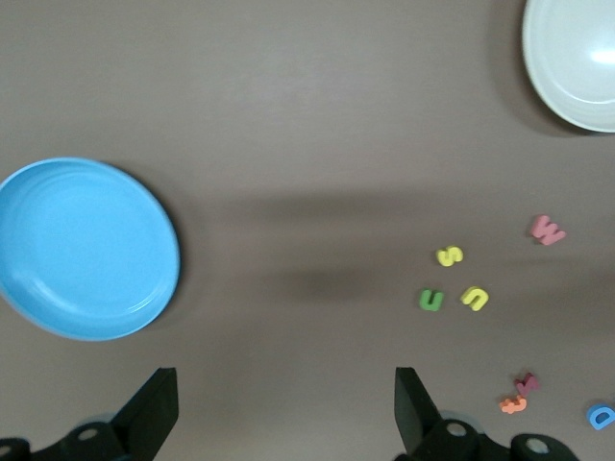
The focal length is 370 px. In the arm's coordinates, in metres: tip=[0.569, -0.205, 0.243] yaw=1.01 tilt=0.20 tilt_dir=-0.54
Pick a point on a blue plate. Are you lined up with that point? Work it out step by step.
Blue plate: at (90, 250)
Where the gripper would land: (299, 226)
Error right in the image ≈ -0.226 m
Error up in the image ≈ -0.018 m
Image right, in the arm's axes = (cos(yaw), sin(yaw)) = (cos(1.01), sin(1.01)) = (0.532, 0.847)
Image up, in the arm's axes = (-sin(yaw), cos(yaw)) = (-0.847, 0.532)
Move = error right × image right + error up × image up = -0.226 × (0.532, 0.847) + (-0.018) × (-0.847, 0.532) = (-0.105, -0.201) m
Goal = tip + move = (0.569, -0.205) + (-0.105, -0.201) = (0.464, -0.406) m
Distance to move = √((-0.105)² + (-0.201)²) = 0.227 m
Lined up (within 0.02 m)? 0.227 ≥ 0.02, so no
